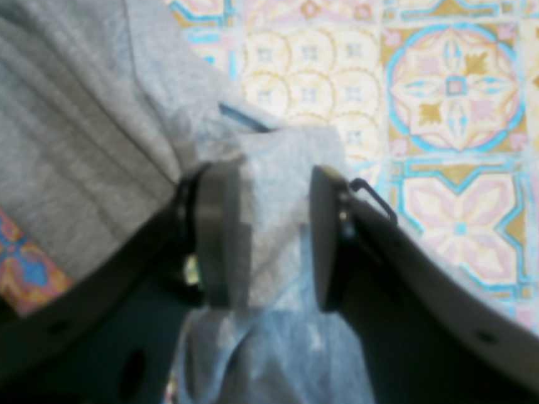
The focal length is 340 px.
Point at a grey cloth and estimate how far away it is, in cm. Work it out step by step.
Pixel: (57, 86)
Edge pixels: (58, 265), (249, 105)
Apparent size = sqrt((249 - 58)^2 + (265 - 105)^2) = 249 px
Real size: about 14.5 cm
Depth = focal length * real size / apparent size = 340 * 14.5 / 249 = 19.8 cm
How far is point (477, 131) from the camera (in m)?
0.210
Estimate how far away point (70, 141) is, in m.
0.208
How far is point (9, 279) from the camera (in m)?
0.202
